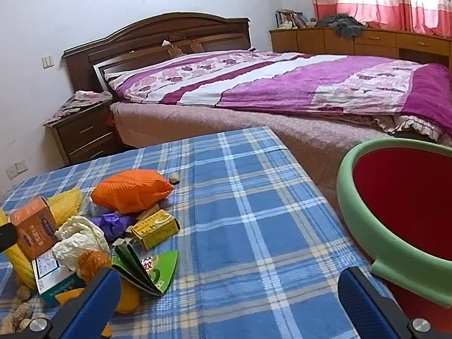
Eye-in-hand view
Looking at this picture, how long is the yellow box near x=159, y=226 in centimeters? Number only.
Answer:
4.4
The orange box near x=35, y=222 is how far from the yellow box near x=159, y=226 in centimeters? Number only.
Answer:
13.7
